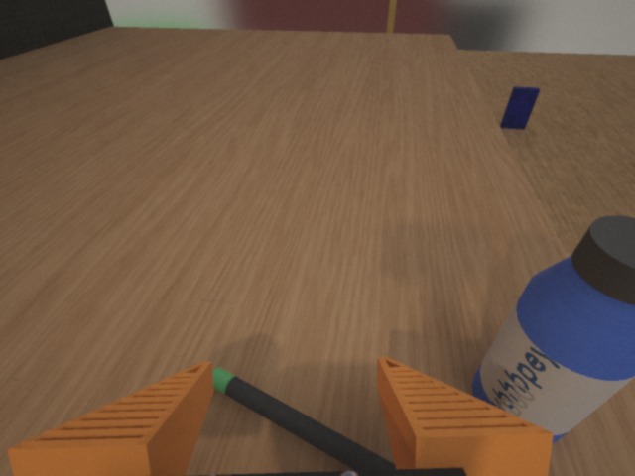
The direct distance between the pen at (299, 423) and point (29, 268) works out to 236 millimetres.
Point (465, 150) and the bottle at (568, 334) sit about 316 millimetres from each other.
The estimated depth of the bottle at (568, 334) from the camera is 119 millimetres.
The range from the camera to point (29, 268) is 257 millimetres.
